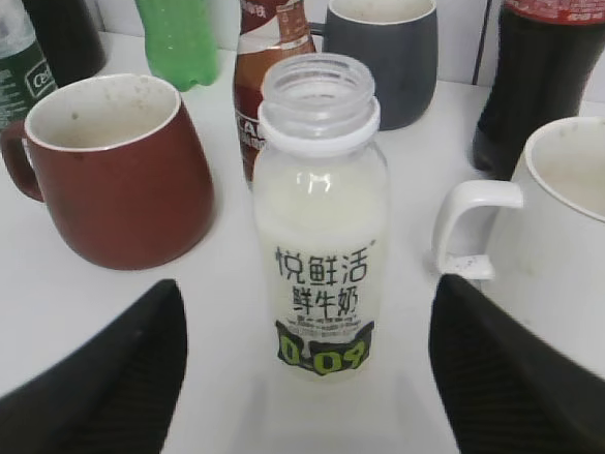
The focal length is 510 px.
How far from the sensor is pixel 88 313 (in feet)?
0.876

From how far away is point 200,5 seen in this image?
40.4 cm

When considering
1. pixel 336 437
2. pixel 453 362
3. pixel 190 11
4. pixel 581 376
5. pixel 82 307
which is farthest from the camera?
pixel 190 11

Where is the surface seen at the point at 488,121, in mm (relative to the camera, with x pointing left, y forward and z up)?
(-116, 312, 66)

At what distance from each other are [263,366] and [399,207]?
0.132 metres

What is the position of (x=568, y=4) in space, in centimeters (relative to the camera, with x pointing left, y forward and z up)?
(-12.2, 22.9, 10.2)

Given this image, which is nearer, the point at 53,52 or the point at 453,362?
the point at 453,362

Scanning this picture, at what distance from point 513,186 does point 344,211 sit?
3.53 inches

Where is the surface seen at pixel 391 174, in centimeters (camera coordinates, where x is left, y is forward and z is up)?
(-5.9, 33.5, 3.5)

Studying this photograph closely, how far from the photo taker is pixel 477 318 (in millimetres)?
96

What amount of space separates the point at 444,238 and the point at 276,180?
96mm

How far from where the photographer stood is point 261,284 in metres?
0.272

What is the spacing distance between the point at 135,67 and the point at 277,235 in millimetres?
368

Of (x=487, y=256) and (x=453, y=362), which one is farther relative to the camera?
(x=487, y=256)

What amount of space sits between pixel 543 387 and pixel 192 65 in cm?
40.4

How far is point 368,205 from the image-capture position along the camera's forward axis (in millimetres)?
170

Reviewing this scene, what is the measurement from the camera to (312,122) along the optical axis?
0.483 ft

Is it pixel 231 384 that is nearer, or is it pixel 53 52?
pixel 231 384

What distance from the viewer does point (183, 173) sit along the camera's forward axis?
0.261m

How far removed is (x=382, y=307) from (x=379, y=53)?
168 millimetres

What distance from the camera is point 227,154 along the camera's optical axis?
360mm

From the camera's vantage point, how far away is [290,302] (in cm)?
19.6

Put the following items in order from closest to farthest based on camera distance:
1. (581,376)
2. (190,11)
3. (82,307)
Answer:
(581,376)
(82,307)
(190,11)
